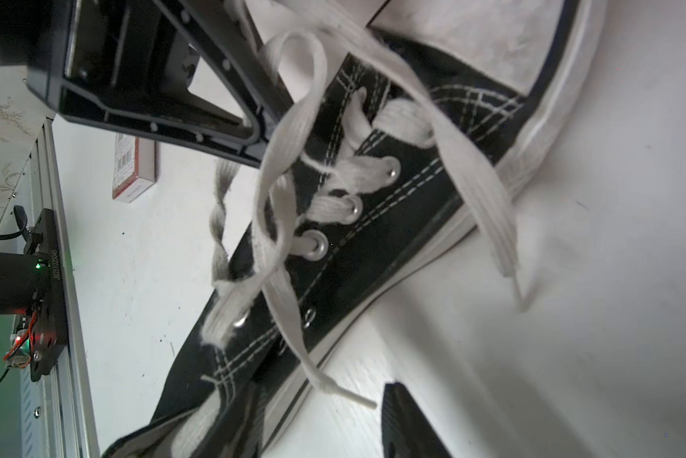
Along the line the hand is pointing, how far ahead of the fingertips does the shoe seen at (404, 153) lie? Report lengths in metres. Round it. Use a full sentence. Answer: Along the gripper's pointing direction, the shoe seen at (404, 153) lies ahead of the fingertips by 0.04 m.
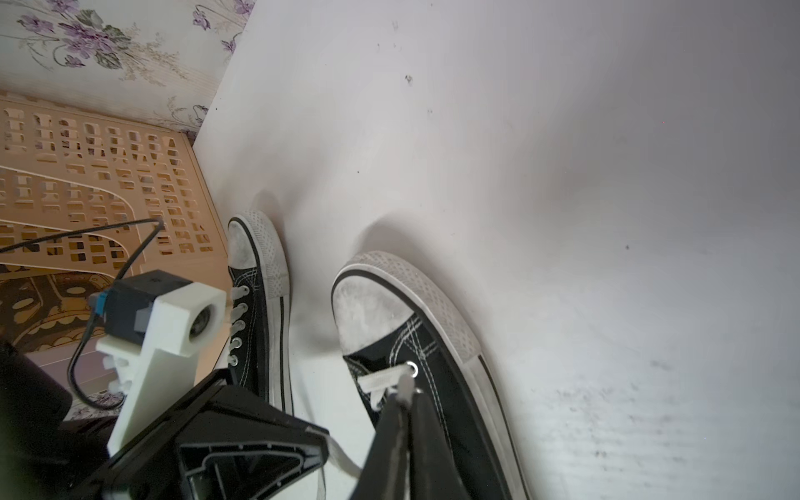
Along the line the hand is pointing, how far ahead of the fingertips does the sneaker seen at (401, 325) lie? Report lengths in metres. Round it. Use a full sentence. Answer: Along the gripper's pointing direction, the sneaker seen at (401, 325) lies ahead of the fingertips by 0.06 m.
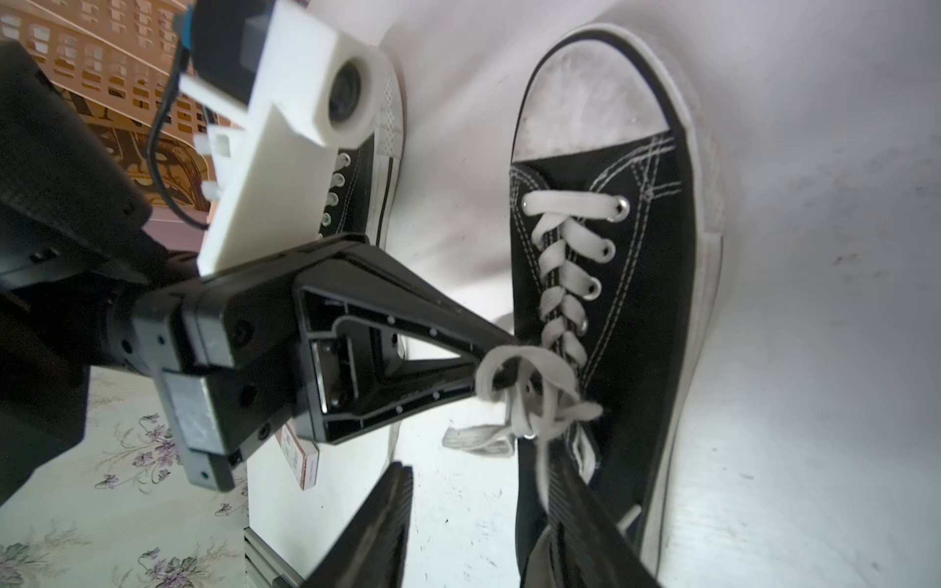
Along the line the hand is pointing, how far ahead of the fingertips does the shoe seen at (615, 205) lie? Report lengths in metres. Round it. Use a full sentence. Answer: Along the gripper's pointing direction, the shoe seen at (615, 205) lies ahead of the fingertips by 0.07 m.
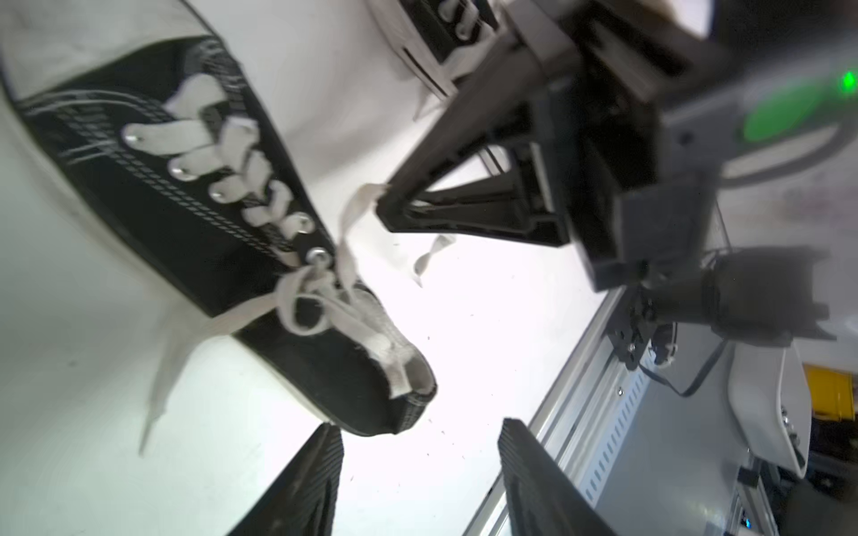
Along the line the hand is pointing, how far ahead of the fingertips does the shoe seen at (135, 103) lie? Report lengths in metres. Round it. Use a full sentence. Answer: Along the gripper's pointing direction, the shoe seen at (135, 103) lies ahead of the fingertips by 0.07 m.
